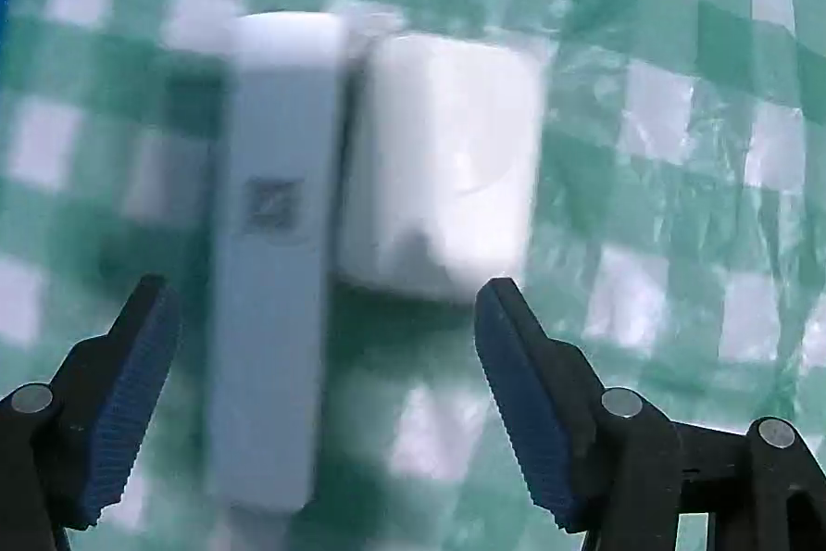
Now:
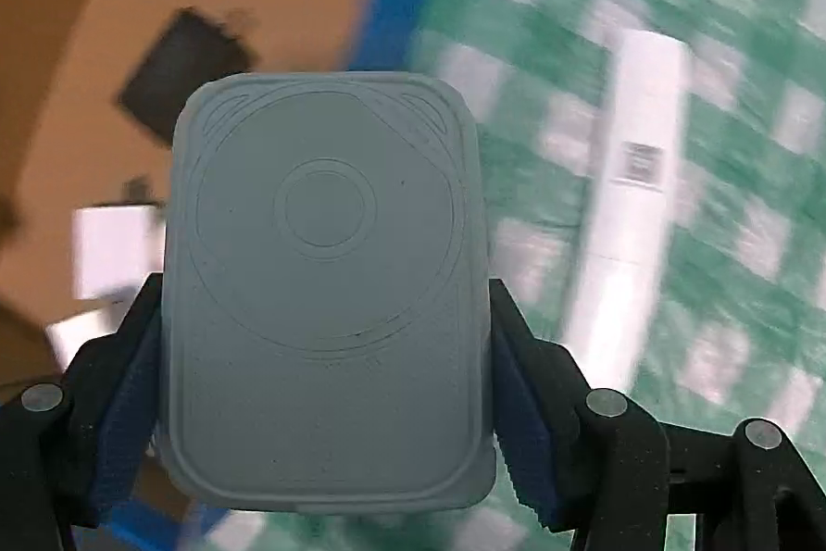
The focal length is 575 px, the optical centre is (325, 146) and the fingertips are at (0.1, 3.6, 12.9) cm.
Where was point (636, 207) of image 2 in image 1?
[268, 270]
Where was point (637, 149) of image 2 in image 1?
[263, 187]
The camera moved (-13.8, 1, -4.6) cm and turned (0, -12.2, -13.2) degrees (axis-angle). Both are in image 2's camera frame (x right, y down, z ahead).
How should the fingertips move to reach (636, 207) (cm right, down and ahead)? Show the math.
Same point in image 1: (268, 270)
Lens distortion: too large to triangulate
Depth by eye ≈ 24.0 cm
Right of the camera ≈ 14.5 cm
Down from the camera ≈ 2.8 cm
Offset = (right, down, depth) - fingertips = (14.5, 2.8, 24.0) - (0.1, 3.6, 12.9) = (14.4, -0.8, 11.1) cm
Would the fingertips close on that exact spot? no
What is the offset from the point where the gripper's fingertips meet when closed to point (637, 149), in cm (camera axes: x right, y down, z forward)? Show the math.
Same point in image 1: (263, 187)
Lens distortion: too large to triangulate
Depth by eye ≈ 24.4 cm
Right of the camera ≈ 14.8 cm
Down from the camera ≈ 0.1 cm
Offset = (right, down, depth) - fingertips = (14.8, 0.1, 24.4) - (0.1, 3.6, 12.9) = (14.7, -3.5, 11.5) cm
Would the fingertips close on that exact spot? no
